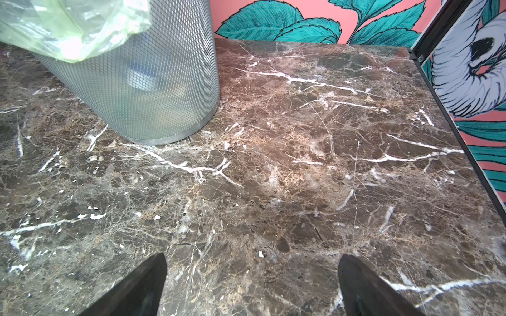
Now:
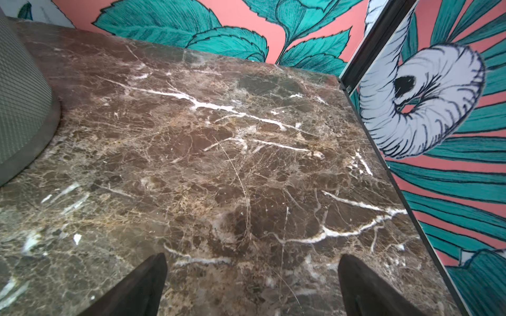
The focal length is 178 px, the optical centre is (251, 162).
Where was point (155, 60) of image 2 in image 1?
[259, 52]
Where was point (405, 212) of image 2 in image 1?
[461, 151]
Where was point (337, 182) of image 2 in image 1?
[399, 129]
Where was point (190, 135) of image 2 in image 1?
[290, 98]
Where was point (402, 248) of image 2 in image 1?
[453, 173]
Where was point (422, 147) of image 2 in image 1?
[494, 103]
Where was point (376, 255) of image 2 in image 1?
[427, 174]
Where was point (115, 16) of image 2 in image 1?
[230, 25]
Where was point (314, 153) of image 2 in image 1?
[380, 109]
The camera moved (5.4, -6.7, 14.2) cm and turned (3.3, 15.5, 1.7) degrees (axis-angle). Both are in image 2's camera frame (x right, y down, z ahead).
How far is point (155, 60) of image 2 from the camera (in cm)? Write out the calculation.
In image 1: (259, 52)
Lens distortion: small, but non-square pixels can throw off triangulation
Estimated depth ~ 29.8 cm
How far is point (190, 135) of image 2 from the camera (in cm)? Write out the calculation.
In image 1: (290, 98)
Lens distortion: small
With the camera's turn undone = (290, 98) rotated by (-3.3, -15.5, -1.7) degrees = (239, 110)
Shift in x = 239 - 190 = 49 px
Pixels from centre = 239 - 251 = -12 px
Depth = (focal length * move right - pixels from centre * move ahead) / shift = (178 * 5.4 - (-12) * 14.2) / 49 = (961.2 - (-170.4)) / 49 = 1131.6 / 49 = 23.1 cm
